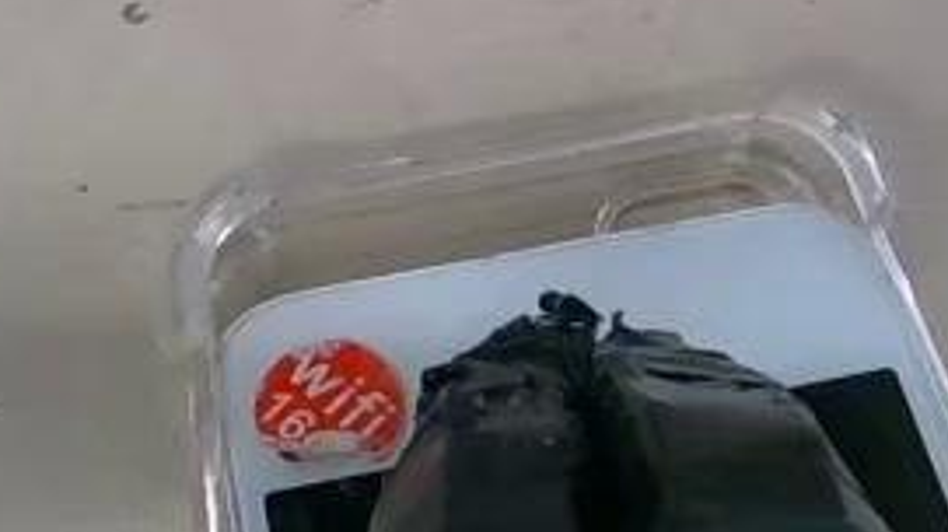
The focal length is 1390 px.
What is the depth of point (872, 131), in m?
0.113
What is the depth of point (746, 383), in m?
0.100
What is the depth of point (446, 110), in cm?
11.4
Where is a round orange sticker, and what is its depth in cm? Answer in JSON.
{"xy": [330, 397], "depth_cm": 10.3}
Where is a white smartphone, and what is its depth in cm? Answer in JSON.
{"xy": [802, 320], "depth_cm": 10.8}
